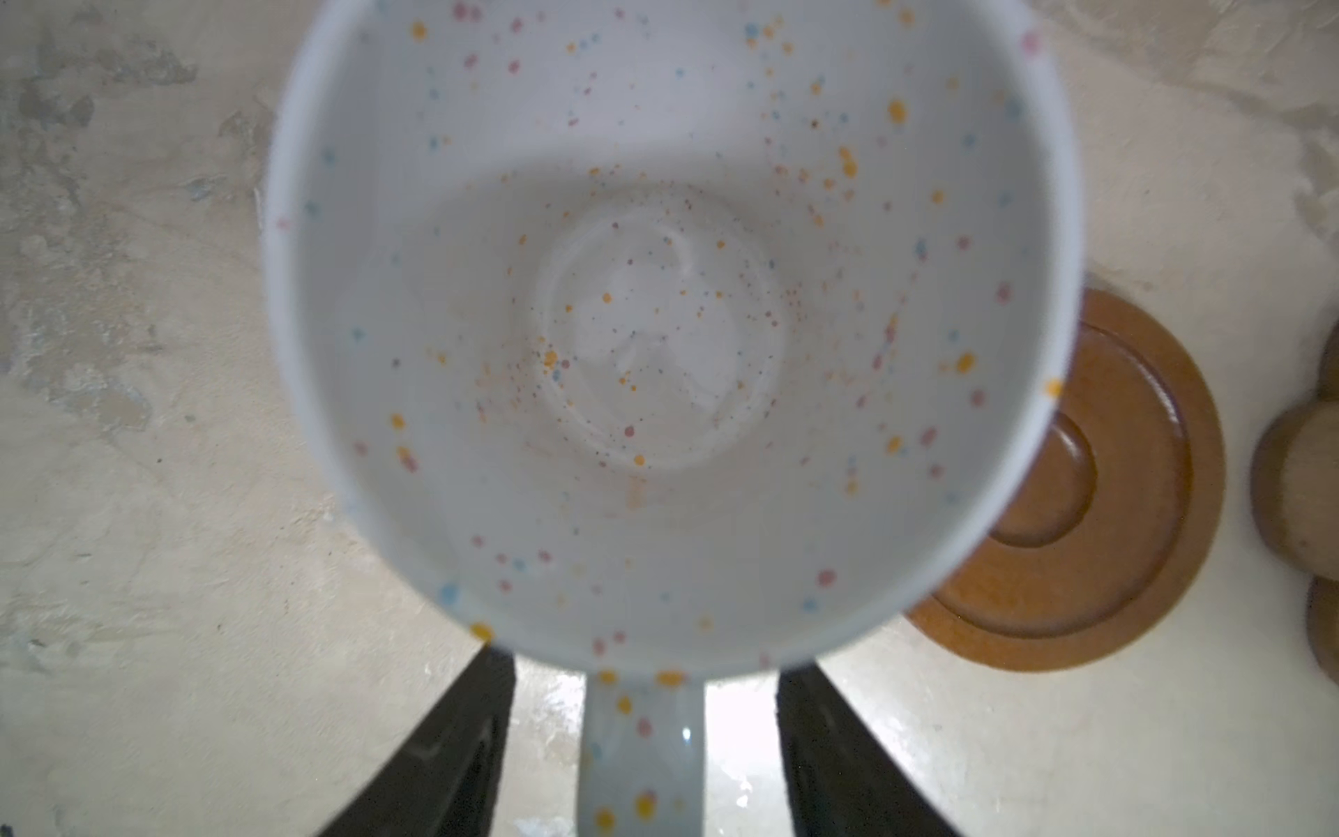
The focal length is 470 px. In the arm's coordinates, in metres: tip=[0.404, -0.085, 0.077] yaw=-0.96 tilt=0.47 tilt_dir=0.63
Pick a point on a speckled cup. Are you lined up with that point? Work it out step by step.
Speckled cup: pixel (671, 257)
Going straight down, the gripper lands at: (639, 675)
Error right in the picture ≈ 0.010 m
Error up in the picture ≈ 0.092 m
Picture right, in the arm's axes = (cos(yaw), sin(yaw)) = (cos(-0.96), sin(-0.96)) = (0.574, -0.819)
Picture up, in the arm's axes = (-sin(yaw), cos(yaw)) = (0.819, 0.574)
Move = error right × picture right + error up × picture up = 0.010 × (0.574, -0.819) + 0.092 × (0.819, 0.574) = (0.081, 0.045) m
Target = tip + move = (0.404, -0.085) + (0.081, 0.045) = (0.485, -0.040) m
Length of the move = √(0.081² + 0.045²) = 0.093 m
Lined up (within 0.02 m)? 0.093 ≥ 0.02, so no
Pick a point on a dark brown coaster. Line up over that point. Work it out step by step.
Dark brown coaster: pixel (1085, 565)
Going straight down, the gripper lands at: (639, 675)
Error right in the picture ≈ 0.135 m
Error up in the picture ≈ 0.004 m
Picture right, in the arm's axes = (cos(yaw), sin(yaw)) = (cos(-0.96), sin(-0.96)) = (0.574, -0.819)
Picture up, in the arm's axes = (-sin(yaw), cos(yaw)) = (0.819, 0.574)
Move = error right × picture right + error up × picture up = 0.135 × (0.574, -0.819) + 0.004 × (0.819, 0.574) = (0.081, -0.108) m
Target = tip + move = (0.404, -0.085) + (0.081, -0.108) = (0.485, -0.193) m
Length of the move = √(0.081² + (-0.108)²) = 0.135 m
Lined up before moving (within 0.02 m)? 0.135 ≥ 0.02, so no
